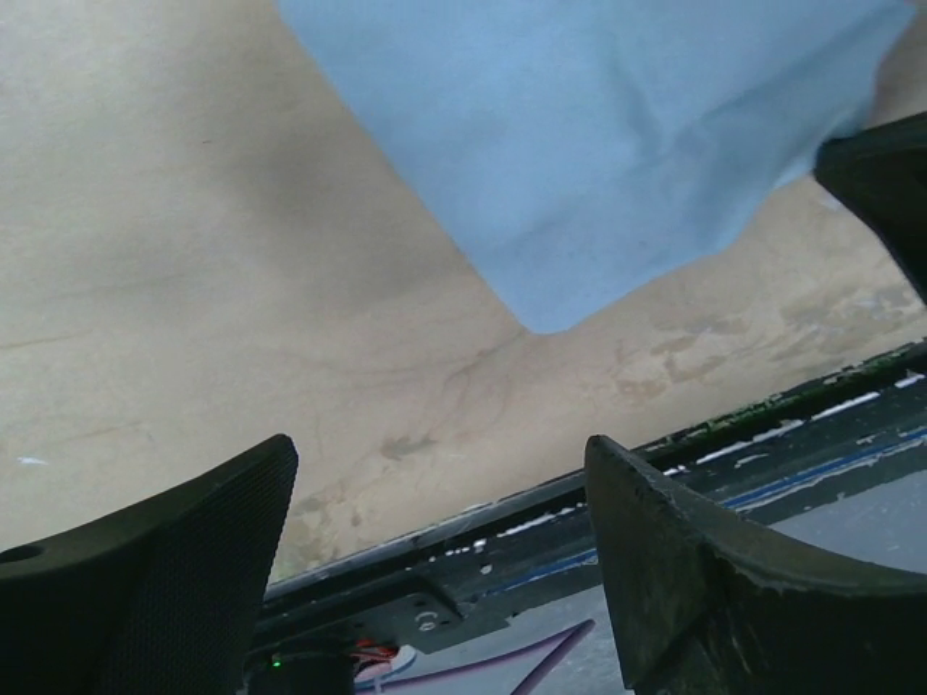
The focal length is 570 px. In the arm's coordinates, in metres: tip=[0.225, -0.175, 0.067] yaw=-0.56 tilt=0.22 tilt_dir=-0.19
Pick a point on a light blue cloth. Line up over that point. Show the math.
Light blue cloth: pixel (590, 144)
Going straight down, the gripper lands at: (410, 313)
Error right in the image: about 0.054 m
Error up in the image: about 0.055 m
Image right, in the arm's axes = (cos(yaw), sin(yaw)) = (cos(-0.56), sin(-0.56)) = (0.847, -0.531)
Image up, in the arm's axes = (-sin(yaw), cos(yaw)) = (0.531, 0.847)
Move = error right * image right + error up * image up = 0.054 * (0.847, -0.531) + 0.055 * (0.531, 0.847) = (0.075, 0.018) m
Target = tip + move = (0.225, -0.175) + (0.075, 0.018) = (0.300, -0.157) m
Length of the move = sqrt(0.075^2 + 0.018^2) = 0.077 m
Lined up already (within 0.02 m)? 0.077 >= 0.02, so no
